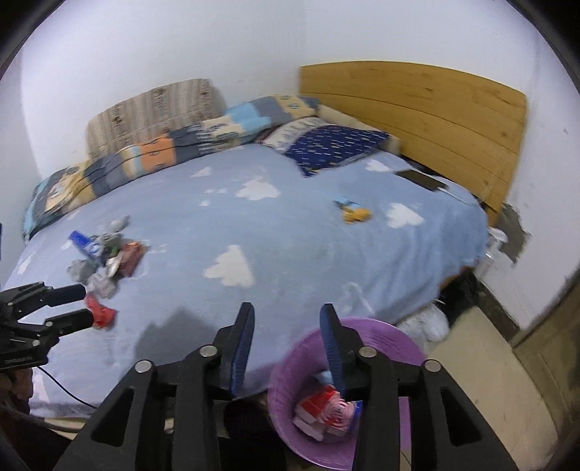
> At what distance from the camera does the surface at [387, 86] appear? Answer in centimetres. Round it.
64cm
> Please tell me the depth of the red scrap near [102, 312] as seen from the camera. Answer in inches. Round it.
11in
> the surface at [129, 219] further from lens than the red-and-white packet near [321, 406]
Yes
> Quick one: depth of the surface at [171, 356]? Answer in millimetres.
273mm
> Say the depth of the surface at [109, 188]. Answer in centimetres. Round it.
79cm
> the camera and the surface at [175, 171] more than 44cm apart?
Yes
